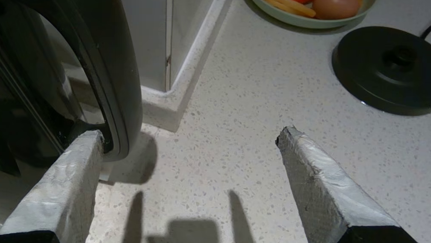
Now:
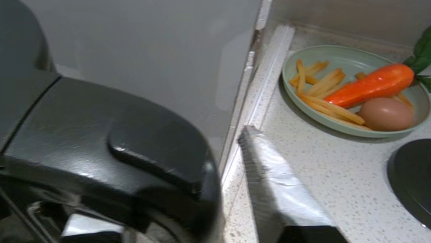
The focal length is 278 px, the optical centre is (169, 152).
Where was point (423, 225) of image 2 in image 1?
[356, 97]
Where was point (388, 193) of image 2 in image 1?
[330, 74]
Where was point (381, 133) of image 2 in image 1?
[328, 22]
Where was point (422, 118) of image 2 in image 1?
[367, 7]
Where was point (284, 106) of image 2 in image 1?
[244, 6]
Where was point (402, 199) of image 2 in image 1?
[340, 77]
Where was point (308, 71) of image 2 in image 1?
out of view
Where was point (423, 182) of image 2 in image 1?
[359, 62]
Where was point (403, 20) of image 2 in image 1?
out of view
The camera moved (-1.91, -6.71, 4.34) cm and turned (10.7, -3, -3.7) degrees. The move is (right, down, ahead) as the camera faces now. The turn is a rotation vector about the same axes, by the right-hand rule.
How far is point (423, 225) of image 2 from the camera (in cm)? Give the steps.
Match in image 1: (356, 97)
Lens distortion: small
Corrected for the turn = (356, 97) rotated by (-10.7, 3, 3.7) degrees = (376, 161)
Disparity in y = 161 - 225 = -64 px
Pixels from centre = 161 - 152 = 9 px
Depth = (focal length * move down - pixels from centre * move ahead) / disparity = (278 * (-6.71) - 9 * 4.34) / (-64) = (-1865.38 - 39.06) / (-64) = -1904.44 / (-64) = 29.8 cm
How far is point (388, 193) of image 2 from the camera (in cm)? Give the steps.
Match in image 1: (330, 74)
Lens distortion: small
Corrected for the turn = (330, 74) rotated by (-10.7, 3, 3.7) degrees = (348, 137)
Disparity in y = 137 - 193 = -56 px
Pixels from centre = 137 - 152 = -15 px
Depth = (focal length * move down - pixels from centre * move ahead) / disparity = (278 * (-6.71) - (-15) * 4.34) / (-56) = (-1865.38 - (-65.1)) / (-56) = -1800.28 / (-56) = 32.1 cm
